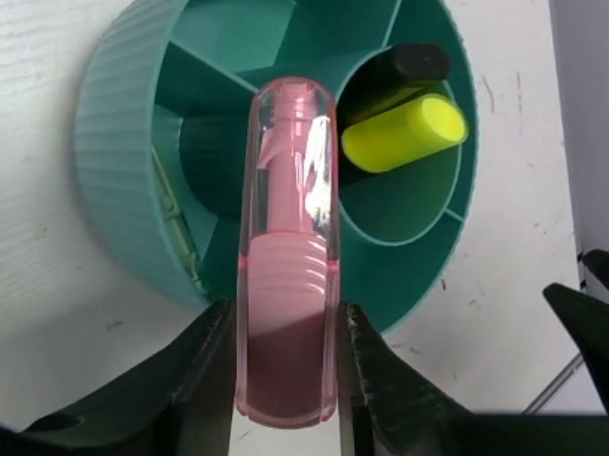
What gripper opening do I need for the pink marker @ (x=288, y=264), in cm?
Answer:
2.4 cm, roughly.
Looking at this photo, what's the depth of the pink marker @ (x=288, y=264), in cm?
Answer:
About 14.0 cm.
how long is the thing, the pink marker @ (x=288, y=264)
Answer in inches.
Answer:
Around 3.3 in, longest side.
